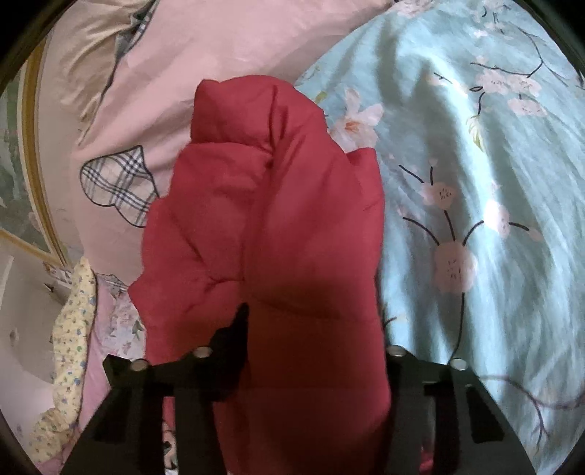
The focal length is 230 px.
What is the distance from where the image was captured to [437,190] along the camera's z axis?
0.107 m

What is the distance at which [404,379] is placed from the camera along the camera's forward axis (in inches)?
2.53

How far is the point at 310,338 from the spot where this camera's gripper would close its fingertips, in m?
0.046

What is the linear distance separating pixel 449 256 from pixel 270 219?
0.300 ft

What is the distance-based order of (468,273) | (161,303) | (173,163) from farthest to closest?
(173,163) → (161,303) → (468,273)

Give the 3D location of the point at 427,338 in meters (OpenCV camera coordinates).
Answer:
(0.066, 0.045, 0.095)

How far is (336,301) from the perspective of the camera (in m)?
0.089

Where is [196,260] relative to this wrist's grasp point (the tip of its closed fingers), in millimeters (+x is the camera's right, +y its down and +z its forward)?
(-64, -30, 3)

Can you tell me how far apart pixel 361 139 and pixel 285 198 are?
0.339 feet

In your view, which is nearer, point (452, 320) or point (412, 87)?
point (452, 320)

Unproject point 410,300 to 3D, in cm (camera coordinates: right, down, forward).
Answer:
(6.1, 2.7, 10.8)

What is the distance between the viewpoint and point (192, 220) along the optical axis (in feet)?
0.421

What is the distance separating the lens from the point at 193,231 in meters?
0.129

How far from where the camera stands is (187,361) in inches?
2.95

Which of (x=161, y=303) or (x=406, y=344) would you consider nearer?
(x=406, y=344)

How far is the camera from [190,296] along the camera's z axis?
0.409ft

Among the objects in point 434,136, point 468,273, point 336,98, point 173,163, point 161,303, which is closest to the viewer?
point 468,273

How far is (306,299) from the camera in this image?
0.091m

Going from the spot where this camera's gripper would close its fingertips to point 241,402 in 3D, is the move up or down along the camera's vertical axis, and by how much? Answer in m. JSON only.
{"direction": "down", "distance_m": 0.027}

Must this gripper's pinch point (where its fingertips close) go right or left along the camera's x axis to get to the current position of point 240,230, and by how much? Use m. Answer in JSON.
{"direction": "left", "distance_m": 0.032}

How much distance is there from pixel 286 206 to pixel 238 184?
3.7 centimetres

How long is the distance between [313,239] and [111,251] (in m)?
0.638

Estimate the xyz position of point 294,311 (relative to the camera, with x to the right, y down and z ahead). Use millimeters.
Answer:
(-1, 26, 92)

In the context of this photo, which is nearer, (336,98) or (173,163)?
(336,98)

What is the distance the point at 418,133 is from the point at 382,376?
0.468ft

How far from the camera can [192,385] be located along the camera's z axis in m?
0.062

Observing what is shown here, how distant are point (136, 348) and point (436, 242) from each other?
0.861 metres
